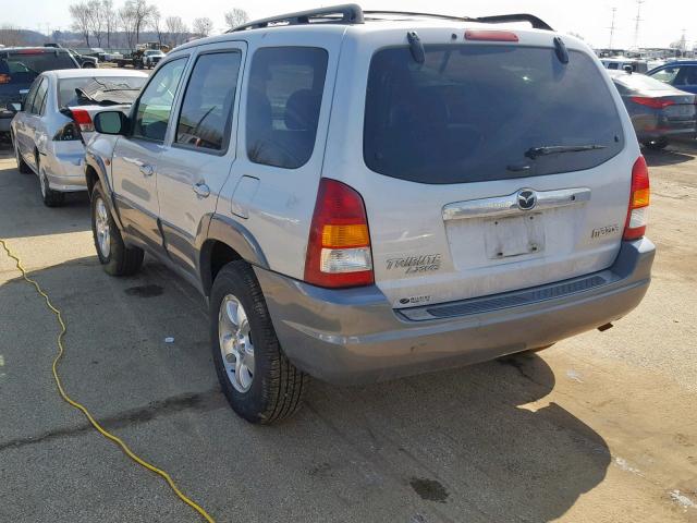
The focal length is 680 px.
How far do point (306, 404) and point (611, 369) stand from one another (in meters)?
1.91

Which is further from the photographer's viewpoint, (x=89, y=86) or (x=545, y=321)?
(x=89, y=86)

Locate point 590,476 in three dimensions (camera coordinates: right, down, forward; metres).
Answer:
(1.11, 0.99, 3.09)

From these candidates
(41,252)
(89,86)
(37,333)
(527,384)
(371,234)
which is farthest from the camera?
(89,86)

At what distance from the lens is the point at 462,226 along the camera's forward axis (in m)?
2.91

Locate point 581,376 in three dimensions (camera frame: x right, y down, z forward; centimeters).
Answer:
(141, 70, 409)

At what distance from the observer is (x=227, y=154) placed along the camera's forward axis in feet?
11.5

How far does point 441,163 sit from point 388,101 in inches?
13.5

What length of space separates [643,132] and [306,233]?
477 inches

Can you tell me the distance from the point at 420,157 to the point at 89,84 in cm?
736

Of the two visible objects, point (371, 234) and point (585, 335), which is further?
point (585, 335)

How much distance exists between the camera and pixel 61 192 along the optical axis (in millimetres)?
8414

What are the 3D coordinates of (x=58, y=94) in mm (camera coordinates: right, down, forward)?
(-3673, -2115, 8547)

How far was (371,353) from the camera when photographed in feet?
9.18

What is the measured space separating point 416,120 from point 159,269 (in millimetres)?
3979

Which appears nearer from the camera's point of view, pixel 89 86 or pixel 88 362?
pixel 88 362

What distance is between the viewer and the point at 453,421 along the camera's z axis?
3.58 metres

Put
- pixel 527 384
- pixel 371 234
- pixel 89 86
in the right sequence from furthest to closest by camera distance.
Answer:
pixel 89 86 → pixel 527 384 → pixel 371 234

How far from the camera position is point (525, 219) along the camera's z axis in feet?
10.0

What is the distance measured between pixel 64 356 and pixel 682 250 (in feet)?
19.0

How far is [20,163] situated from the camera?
1095cm

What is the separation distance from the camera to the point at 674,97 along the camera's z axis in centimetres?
1321

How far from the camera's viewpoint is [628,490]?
299 cm
